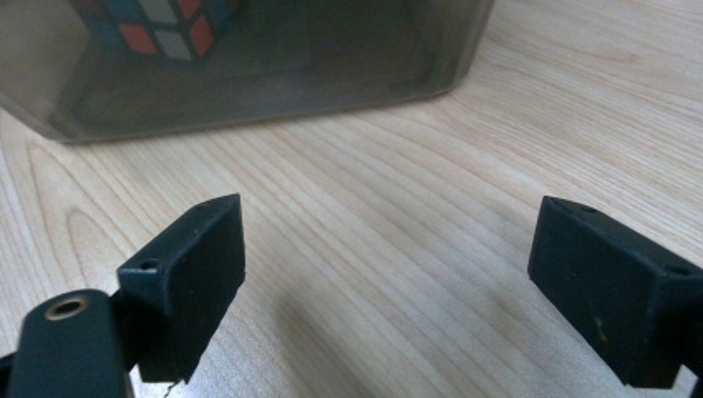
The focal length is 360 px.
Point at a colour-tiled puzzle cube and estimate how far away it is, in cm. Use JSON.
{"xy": [171, 29], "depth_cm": 11.1}
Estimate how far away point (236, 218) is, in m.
0.09
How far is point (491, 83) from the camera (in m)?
0.16
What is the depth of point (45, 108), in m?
0.13
